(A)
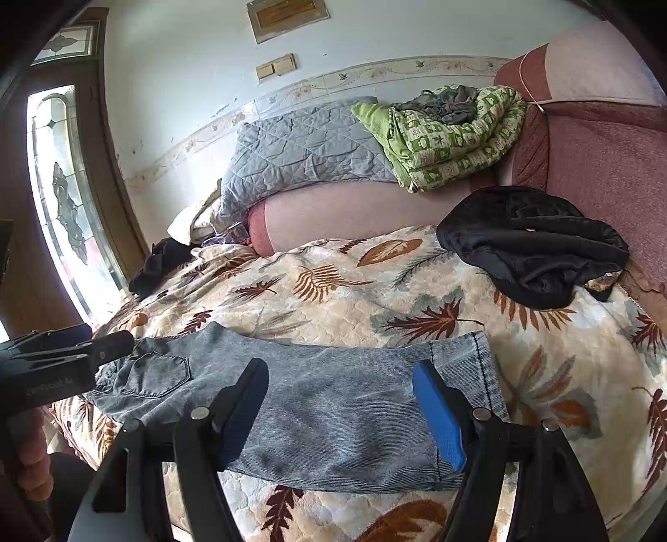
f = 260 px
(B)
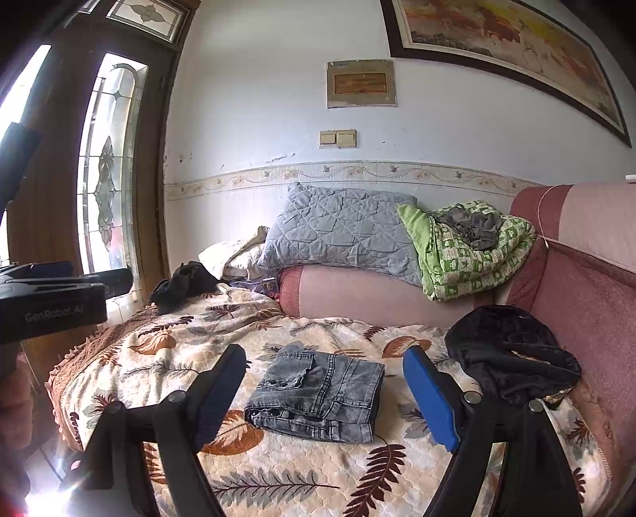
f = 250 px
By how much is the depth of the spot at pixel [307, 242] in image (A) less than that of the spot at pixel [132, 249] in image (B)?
0.271m
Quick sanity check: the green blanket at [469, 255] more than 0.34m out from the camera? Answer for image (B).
yes
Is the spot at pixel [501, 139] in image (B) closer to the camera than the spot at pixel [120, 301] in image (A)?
yes
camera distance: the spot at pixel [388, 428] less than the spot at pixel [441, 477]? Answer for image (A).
no
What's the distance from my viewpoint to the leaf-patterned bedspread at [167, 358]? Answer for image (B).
0.523m
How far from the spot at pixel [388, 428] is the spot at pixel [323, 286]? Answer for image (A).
0.306m
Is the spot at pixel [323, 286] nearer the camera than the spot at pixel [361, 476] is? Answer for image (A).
no
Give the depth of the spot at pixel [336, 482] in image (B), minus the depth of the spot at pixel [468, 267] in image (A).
-0.126m
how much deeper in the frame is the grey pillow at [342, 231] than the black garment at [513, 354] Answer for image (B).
0.386m
